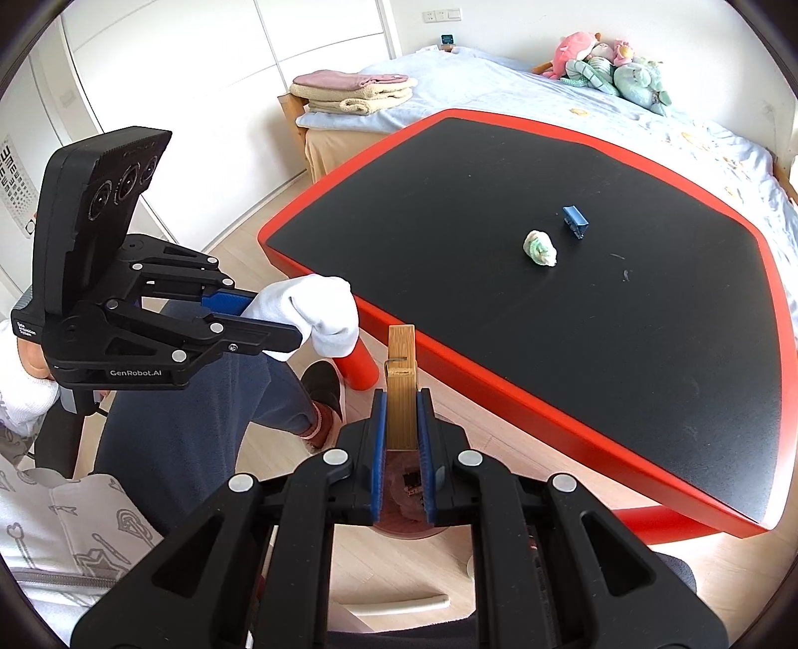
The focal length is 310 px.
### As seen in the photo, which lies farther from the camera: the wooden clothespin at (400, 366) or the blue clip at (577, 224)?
The blue clip is the more distant one.

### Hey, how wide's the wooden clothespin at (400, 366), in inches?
roughly 0.5 in

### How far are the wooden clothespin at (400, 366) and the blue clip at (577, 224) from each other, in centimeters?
About 24.4 cm, straight-line.

